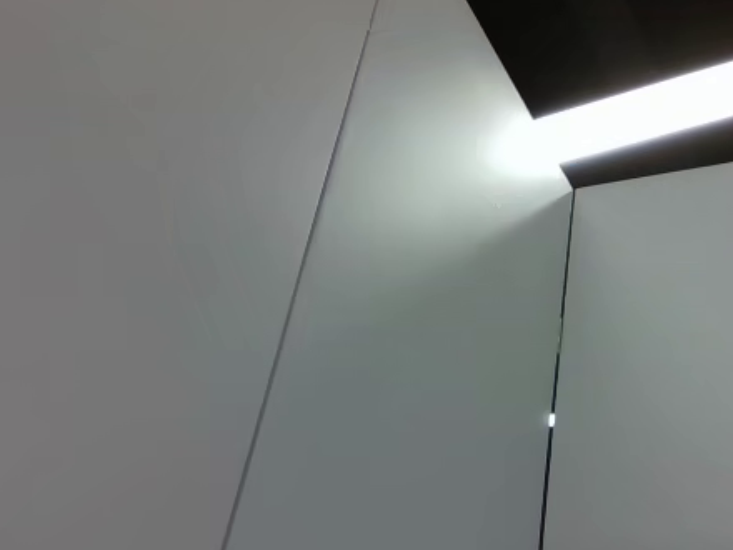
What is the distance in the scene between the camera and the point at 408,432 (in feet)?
2.42

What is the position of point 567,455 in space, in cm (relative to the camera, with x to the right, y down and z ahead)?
(19.6, 17.7, 98.4)

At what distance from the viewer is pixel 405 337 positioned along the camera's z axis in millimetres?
756

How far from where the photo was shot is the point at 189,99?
56.6 centimetres

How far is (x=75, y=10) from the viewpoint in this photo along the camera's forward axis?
0.50 m

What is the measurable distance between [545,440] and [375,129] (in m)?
0.40

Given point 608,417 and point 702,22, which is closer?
point 608,417

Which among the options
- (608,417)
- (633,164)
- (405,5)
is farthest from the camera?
(633,164)

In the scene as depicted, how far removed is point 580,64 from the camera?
2.91 meters

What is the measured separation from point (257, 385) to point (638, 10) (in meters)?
2.28

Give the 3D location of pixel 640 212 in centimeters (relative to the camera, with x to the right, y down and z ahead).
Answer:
(30.4, -6.9, 113.7)

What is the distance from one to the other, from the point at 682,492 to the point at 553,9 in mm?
2042

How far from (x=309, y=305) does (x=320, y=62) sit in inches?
6.97

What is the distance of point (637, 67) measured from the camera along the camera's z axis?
2.85 meters

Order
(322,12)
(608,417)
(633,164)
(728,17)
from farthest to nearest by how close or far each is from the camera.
1. (633,164)
2. (728,17)
3. (608,417)
4. (322,12)

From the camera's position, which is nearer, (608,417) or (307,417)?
(307,417)

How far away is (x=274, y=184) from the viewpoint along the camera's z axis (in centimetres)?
62.8

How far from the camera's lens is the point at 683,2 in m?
2.52

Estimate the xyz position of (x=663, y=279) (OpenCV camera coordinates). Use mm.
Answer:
(308, 5, 1059)

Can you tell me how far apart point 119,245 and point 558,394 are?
64.0cm

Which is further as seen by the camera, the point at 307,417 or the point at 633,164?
the point at 633,164

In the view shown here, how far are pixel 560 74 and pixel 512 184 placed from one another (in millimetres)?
2077

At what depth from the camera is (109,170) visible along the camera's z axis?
1.647 feet
